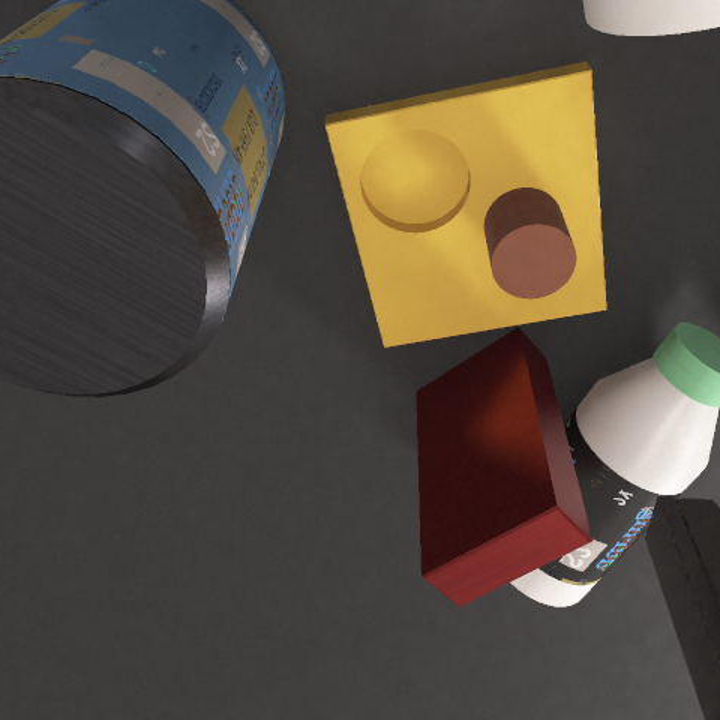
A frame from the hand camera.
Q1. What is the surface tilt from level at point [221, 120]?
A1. ~90 deg

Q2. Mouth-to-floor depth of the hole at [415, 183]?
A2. ~0.007m

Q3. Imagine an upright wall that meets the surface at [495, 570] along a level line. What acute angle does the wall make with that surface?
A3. ~90 deg

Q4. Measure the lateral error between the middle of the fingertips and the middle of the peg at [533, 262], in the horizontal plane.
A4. ~0.085m

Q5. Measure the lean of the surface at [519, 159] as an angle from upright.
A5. ~90 deg

